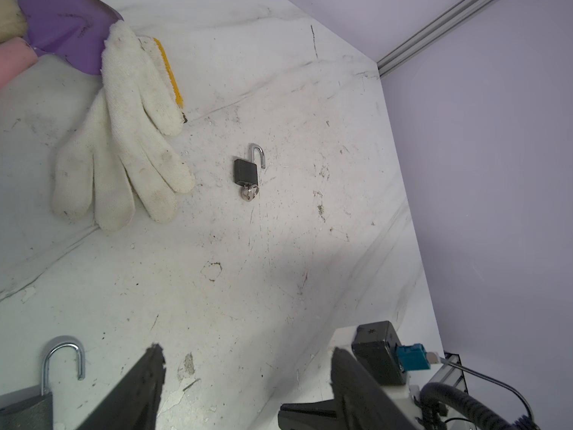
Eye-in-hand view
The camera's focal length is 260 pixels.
<question>Compared with panning left, does panning the camera right carry less or more chance of the soiled white knitted glove at column 122, row 153 blocking the middle of the view?</question>
<answer>less</answer>
<question>Taking the gripper as zero, is the soiled white knitted glove at column 122, row 153's sideways error toward the camera's right or left?</question>
<answer>left</answer>
